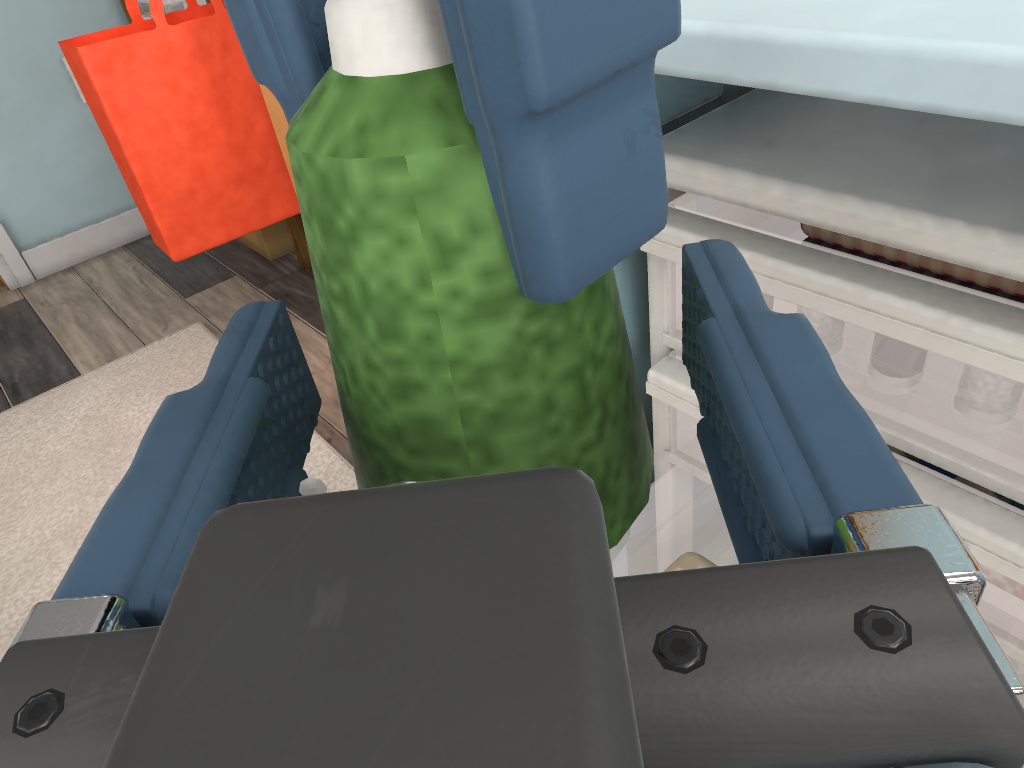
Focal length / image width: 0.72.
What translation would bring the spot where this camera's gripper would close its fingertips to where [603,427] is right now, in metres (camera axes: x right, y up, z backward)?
(0.021, -0.020, 0.024)

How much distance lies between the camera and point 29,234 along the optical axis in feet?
6.675

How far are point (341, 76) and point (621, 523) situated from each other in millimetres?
94

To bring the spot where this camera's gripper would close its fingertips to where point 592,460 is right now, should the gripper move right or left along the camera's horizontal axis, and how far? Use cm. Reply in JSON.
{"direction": "right", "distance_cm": 1.9}

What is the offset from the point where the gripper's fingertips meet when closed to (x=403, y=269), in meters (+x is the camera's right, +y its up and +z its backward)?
(-0.011, 0.005, 0.049)

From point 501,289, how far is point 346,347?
30mm

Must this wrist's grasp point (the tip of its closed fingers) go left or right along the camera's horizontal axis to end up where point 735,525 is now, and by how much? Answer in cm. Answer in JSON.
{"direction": "right", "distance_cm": 4.1}

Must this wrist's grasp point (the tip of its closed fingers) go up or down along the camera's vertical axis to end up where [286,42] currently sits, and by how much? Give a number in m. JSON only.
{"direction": "up", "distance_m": 0.044}

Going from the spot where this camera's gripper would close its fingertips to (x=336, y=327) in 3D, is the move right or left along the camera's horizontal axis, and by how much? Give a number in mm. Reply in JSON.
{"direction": "left", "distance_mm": 25}

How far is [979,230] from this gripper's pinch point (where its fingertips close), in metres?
0.244

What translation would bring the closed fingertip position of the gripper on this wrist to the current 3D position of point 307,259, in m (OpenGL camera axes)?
(-0.517, 0.306, -1.732)

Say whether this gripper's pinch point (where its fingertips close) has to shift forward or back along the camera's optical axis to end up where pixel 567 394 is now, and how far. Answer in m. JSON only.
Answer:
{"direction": "back", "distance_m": 0.033}

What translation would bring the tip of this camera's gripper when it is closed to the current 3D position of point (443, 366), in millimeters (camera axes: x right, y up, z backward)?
(-6, -9, 41)

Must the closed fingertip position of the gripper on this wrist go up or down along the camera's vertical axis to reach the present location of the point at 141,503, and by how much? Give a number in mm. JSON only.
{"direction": "down", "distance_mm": 29}

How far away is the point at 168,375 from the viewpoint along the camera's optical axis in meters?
1.579

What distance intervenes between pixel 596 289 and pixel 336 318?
43mm

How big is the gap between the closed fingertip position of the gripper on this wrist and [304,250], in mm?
1823

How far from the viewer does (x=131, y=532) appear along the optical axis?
0.335ft

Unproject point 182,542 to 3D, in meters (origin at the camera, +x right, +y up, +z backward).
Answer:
(-0.045, -0.022, -0.101)

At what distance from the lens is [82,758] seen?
67 millimetres
